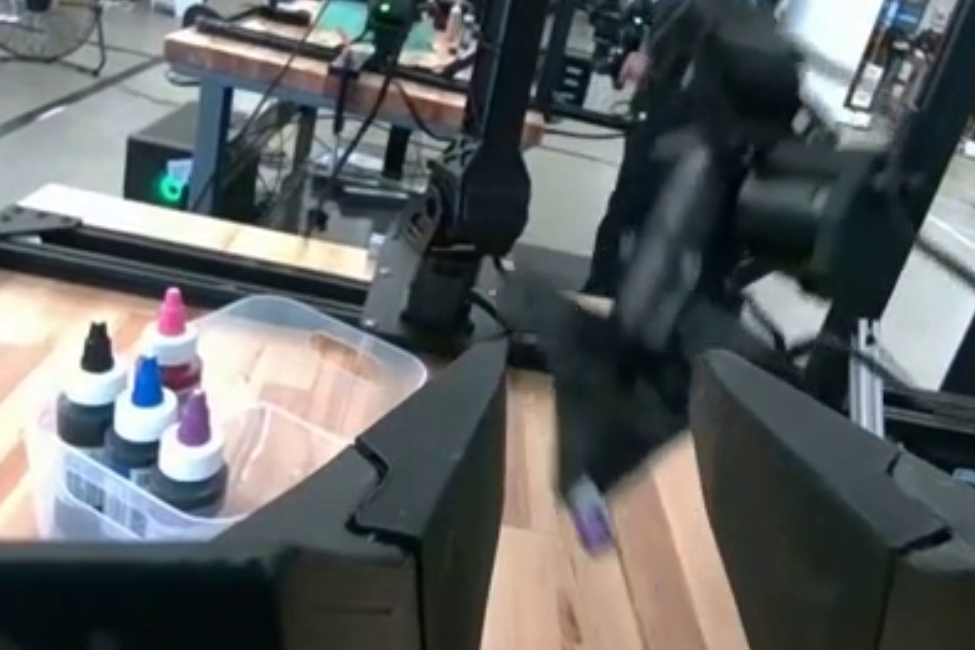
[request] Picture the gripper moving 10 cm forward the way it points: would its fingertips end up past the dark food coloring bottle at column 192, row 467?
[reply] no
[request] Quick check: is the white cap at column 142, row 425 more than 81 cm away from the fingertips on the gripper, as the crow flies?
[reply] no
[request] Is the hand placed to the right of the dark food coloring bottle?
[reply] yes
